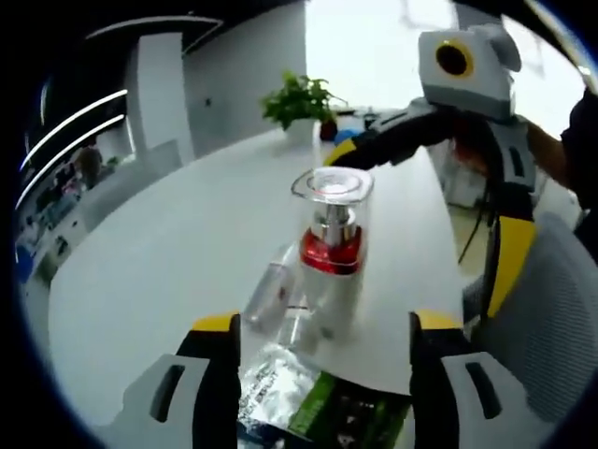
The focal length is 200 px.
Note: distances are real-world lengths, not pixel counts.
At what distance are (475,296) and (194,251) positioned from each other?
44.6cm

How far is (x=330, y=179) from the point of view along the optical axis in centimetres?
10.0

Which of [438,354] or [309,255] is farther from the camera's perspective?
[309,255]

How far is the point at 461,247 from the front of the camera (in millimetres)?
1291

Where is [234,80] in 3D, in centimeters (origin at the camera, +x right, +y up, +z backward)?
(-109.1, 193.8, -185.5)

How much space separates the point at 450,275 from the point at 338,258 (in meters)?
0.229

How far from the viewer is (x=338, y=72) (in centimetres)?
159.0

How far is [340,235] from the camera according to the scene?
10.1cm

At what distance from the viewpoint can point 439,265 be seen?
0.253m

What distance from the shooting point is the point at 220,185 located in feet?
1.768

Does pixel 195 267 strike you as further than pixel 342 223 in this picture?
Yes

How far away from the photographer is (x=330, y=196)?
8.7 cm

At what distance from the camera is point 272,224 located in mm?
358

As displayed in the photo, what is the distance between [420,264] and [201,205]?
1.649 feet

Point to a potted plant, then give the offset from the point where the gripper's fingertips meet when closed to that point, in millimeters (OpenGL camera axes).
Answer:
(302, 106), offset (-62, 561, -576)

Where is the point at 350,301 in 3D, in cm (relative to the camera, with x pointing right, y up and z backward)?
(2.3, -4.9, -12.9)

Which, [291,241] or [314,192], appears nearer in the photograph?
[314,192]

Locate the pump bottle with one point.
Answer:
(330,250)

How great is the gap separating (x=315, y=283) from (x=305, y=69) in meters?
2.399
